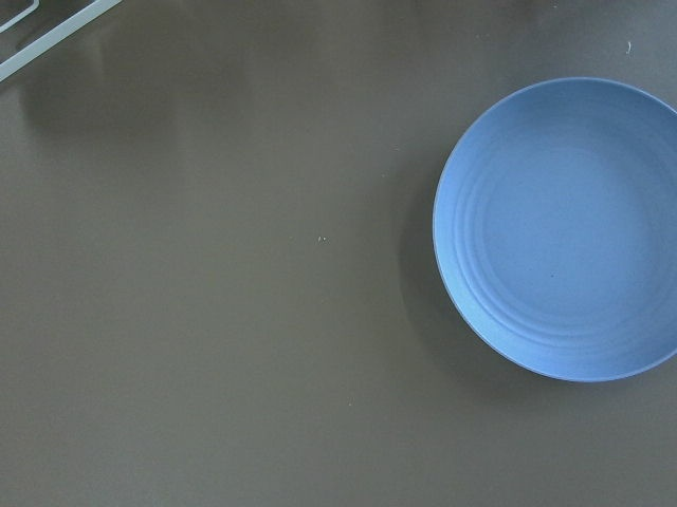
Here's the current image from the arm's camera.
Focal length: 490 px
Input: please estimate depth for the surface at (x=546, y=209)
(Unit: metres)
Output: approximately 0.387 metres
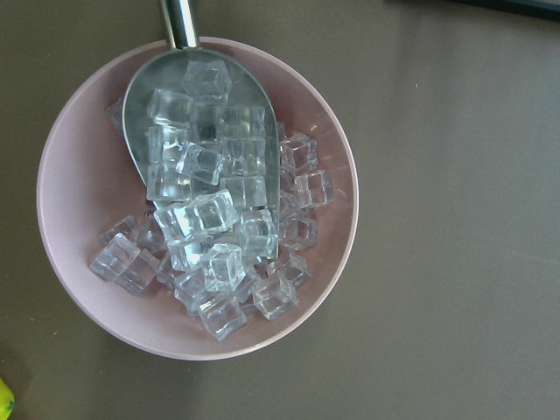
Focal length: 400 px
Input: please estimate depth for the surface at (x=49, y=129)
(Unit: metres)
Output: approximately 0.350 metres
